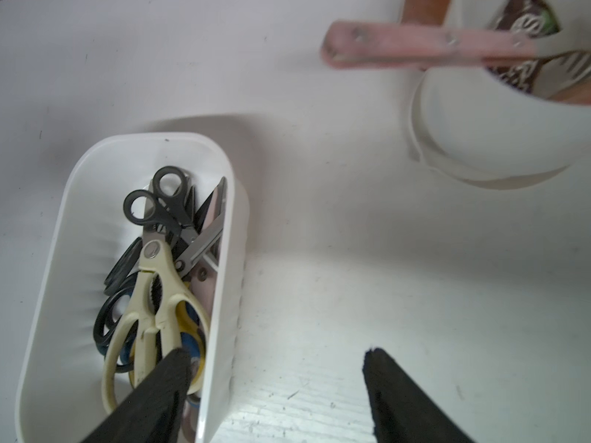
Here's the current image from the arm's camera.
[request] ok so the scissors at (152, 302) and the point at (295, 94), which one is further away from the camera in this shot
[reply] The point at (295, 94) is the farther one.
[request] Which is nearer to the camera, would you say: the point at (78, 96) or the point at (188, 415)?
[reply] It's the point at (188, 415).
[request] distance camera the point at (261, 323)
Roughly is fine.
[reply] 0.21 m, roughly.
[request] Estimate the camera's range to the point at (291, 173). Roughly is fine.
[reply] 0.23 m, roughly.
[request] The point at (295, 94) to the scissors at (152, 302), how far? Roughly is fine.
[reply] About 0.22 m apart.
